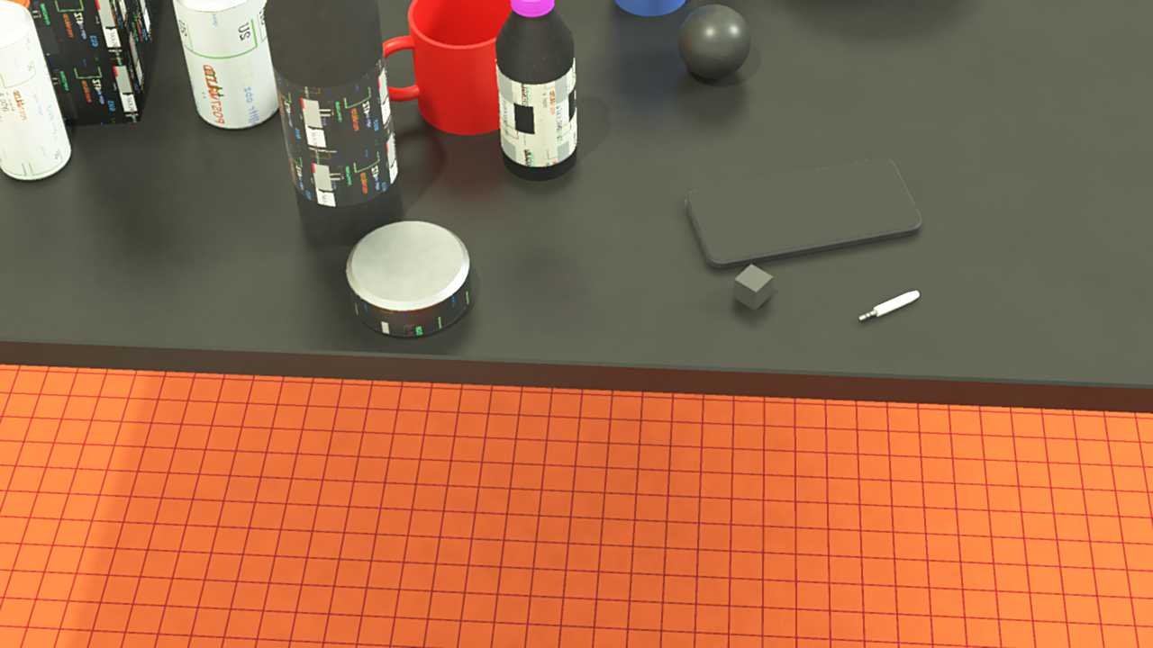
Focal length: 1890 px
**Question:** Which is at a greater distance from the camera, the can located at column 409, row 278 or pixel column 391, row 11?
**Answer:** pixel column 391, row 11

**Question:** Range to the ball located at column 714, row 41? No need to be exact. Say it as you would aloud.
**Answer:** one hundred forty-four centimetres

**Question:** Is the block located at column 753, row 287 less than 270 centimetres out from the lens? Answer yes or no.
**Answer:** yes

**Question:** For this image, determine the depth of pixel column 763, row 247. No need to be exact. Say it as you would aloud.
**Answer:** one hundred thirty-five centimetres

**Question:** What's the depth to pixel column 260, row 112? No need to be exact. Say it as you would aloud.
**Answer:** one hundred forty-five centimetres

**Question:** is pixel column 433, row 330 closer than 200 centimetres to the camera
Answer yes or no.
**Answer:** yes

